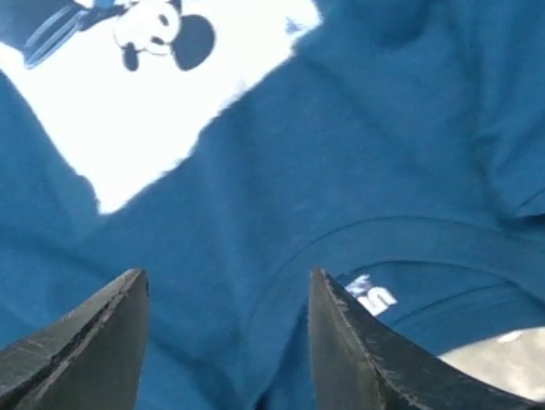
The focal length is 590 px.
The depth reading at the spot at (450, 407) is 6.5 cm.
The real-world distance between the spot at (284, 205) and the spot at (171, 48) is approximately 10.1 cm.
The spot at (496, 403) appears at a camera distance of 6.7 cm.
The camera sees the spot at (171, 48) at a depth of 30.2 cm.
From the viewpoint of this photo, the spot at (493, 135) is 27.1 cm away.
